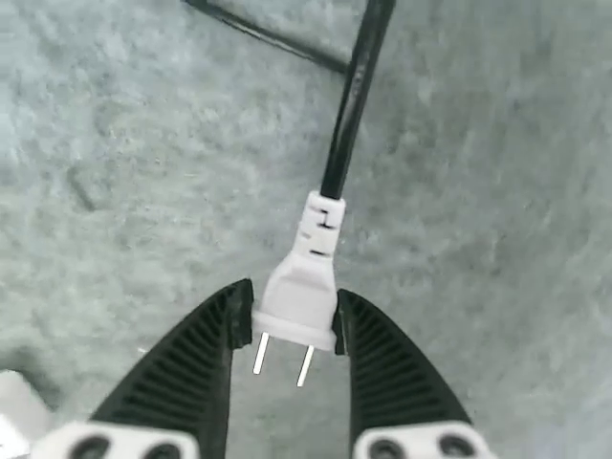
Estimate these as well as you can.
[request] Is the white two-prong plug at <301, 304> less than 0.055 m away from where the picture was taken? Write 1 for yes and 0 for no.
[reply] 0
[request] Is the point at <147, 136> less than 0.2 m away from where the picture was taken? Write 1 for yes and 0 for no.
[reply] 1
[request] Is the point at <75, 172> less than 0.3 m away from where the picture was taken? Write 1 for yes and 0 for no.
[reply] 1
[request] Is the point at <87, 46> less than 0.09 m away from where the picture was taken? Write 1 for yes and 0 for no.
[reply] 0
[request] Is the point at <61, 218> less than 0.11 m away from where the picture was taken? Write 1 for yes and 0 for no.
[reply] 0
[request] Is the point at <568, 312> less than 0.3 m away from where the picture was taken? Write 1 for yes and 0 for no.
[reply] 1
